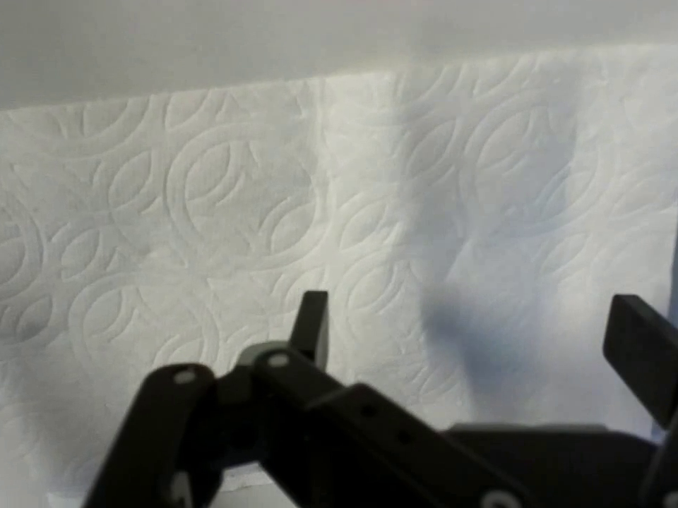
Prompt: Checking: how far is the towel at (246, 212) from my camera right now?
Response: approx. 19.2 centimeters

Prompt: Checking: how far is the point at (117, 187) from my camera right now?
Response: approx. 18.7 centimeters

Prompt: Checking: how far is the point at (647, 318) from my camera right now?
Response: approx. 13.3 centimeters

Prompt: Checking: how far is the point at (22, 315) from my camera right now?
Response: approx. 20.8 centimeters

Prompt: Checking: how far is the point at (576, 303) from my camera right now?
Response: approx. 21.2 centimeters

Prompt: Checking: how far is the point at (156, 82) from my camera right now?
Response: approx. 17.4 centimeters

